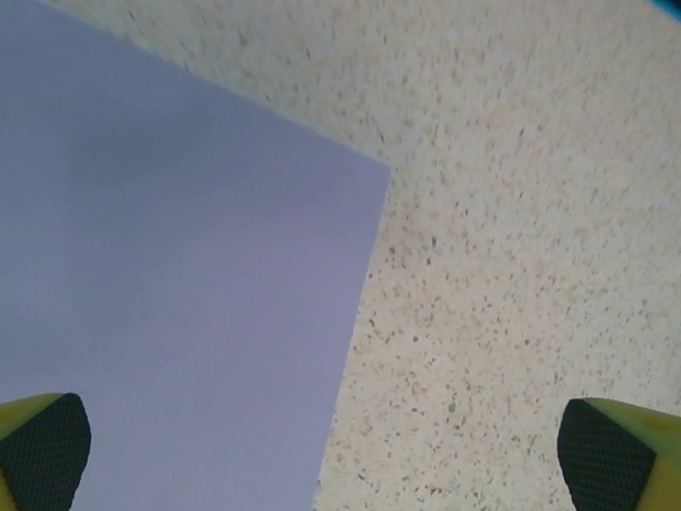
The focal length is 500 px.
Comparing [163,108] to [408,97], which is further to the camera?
[408,97]

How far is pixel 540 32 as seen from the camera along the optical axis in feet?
1.102

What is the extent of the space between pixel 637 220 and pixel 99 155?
33.7 centimetres

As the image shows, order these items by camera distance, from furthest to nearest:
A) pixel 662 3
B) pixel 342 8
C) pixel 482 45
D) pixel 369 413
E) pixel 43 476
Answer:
pixel 662 3 > pixel 482 45 > pixel 342 8 > pixel 369 413 > pixel 43 476

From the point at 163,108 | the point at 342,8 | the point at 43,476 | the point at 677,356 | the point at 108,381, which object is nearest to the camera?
the point at 43,476

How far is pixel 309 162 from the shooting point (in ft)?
0.783

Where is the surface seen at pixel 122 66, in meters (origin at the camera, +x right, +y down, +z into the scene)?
(-0.094, -0.082, 0.205)

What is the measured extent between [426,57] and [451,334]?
0.157 meters

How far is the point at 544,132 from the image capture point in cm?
31.9

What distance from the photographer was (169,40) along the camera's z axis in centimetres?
21.7

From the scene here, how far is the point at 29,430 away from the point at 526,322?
26.0cm

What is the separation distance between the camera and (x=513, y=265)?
0.941 feet

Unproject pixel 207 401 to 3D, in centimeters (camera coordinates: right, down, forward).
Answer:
(-5.4, 5.9, 19.9)

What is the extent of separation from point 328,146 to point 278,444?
140 mm

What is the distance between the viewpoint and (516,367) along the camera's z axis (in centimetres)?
27.5

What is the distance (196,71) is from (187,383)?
0.137 meters

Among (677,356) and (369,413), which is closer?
(369,413)

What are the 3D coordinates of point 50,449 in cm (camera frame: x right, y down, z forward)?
(-4.8, 3.2, 8.0)

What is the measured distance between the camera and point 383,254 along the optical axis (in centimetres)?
24.9

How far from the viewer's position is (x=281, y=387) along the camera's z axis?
0.214 meters

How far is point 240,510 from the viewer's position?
0.649ft

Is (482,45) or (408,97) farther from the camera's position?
(482,45)

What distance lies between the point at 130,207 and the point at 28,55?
0.073 m
